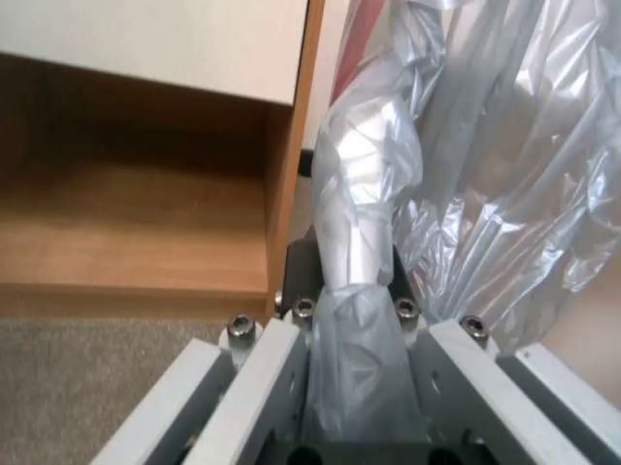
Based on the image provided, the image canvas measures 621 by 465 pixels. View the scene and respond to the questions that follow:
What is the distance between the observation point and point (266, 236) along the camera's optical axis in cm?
47.0

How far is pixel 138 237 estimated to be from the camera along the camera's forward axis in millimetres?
430

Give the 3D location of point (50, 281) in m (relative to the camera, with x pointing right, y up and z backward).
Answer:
(-0.309, -0.045, -0.370)

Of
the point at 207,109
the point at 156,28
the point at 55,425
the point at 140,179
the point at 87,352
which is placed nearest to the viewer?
the point at 156,28

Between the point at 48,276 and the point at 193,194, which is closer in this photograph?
the point at 48,276

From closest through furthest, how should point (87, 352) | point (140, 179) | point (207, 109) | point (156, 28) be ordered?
point (156, 28) < point (87, 352) < point (140, 179) < point (207, 109)

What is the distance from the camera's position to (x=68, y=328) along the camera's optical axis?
40.9 cm

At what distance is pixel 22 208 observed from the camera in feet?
1.360

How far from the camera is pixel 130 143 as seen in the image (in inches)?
21.20

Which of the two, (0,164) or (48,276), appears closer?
(48,276)

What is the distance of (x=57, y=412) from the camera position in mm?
355

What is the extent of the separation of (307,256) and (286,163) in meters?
0.208

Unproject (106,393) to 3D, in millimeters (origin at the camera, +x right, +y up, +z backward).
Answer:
(-246, -148, -376)

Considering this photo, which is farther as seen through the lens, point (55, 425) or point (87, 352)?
point (87, 352)

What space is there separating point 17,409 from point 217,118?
16.79 inches

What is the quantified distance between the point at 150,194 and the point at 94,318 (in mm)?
152

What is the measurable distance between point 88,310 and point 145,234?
102mm

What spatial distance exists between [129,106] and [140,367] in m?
0.356

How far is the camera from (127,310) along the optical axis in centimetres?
41.9

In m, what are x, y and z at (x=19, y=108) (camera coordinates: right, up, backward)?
(-0.427, 0.136, -0.457)

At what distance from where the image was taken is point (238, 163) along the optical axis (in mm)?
574

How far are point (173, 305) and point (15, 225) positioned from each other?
21.2cm

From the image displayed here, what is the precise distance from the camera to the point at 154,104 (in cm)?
56.4
